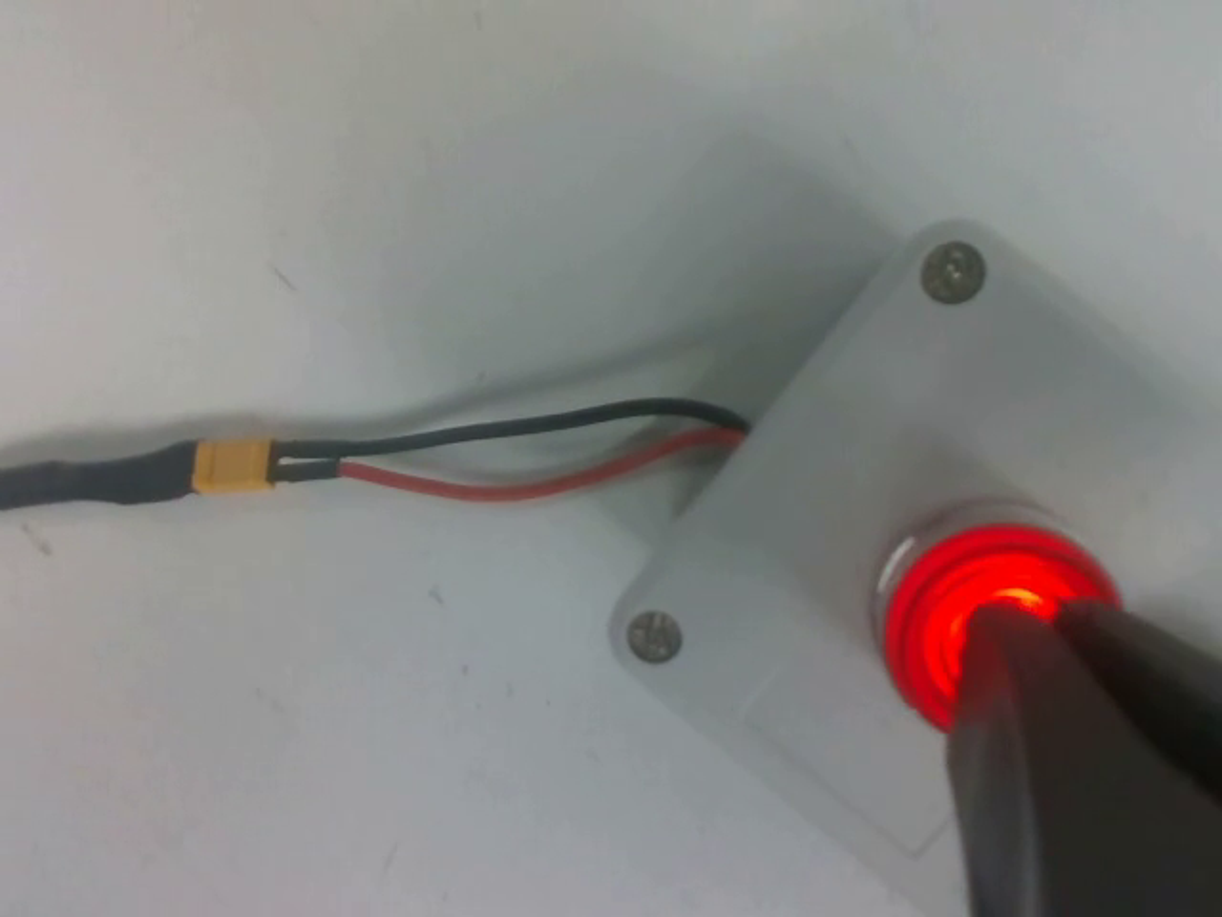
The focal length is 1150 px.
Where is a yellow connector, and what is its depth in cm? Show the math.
Pixel: (231, 467)
Edges: (195, 467), (268, 467)
Apparent size = 268 − 195 = 73 px
Actual size ≈ 1.5 cm
Depth = focal length × actual size ÷ apparent size = 1150 × 1.5 ÷ 73 = 23.6 cm
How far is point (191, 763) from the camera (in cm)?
24.8
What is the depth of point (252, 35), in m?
0.228
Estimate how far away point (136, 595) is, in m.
0.247
